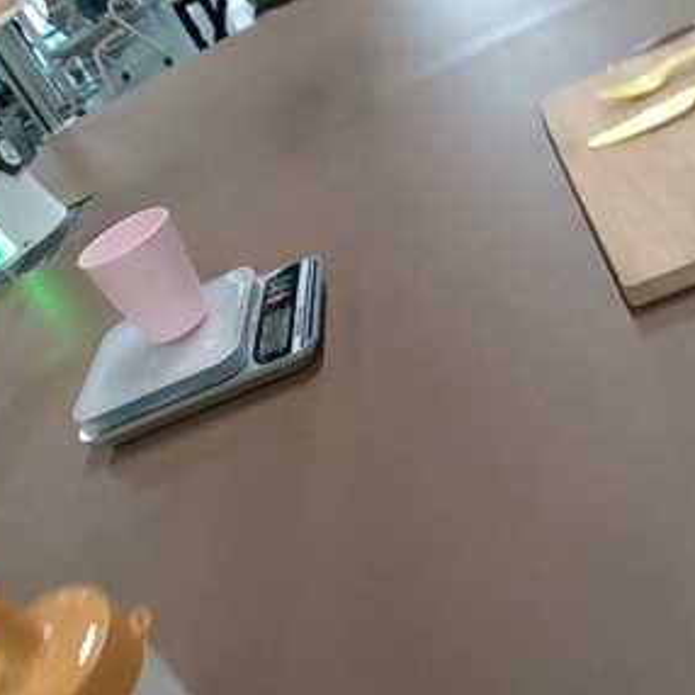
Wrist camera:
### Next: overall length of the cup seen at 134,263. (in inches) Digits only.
4.0

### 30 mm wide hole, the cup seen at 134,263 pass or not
No.

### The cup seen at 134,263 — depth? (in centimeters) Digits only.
67.1

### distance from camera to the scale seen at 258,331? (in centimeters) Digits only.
70.0

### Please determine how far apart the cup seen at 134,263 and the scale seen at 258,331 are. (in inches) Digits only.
4.0

